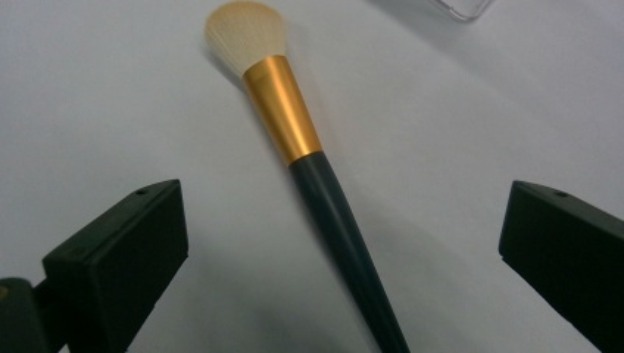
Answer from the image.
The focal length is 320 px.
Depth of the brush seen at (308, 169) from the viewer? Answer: About 5.0 inches.
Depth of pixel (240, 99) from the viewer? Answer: Looks like 6.0 inches.
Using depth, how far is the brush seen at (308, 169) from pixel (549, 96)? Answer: Just about 4.8 inches.
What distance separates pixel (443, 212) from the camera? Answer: 5.6 inches from the camera.
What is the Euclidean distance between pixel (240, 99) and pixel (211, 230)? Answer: Roughly 2.4 inches.
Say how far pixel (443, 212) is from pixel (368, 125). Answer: Best guess: 2.0 inches.
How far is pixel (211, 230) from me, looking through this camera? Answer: 5.5 inches from the camera.
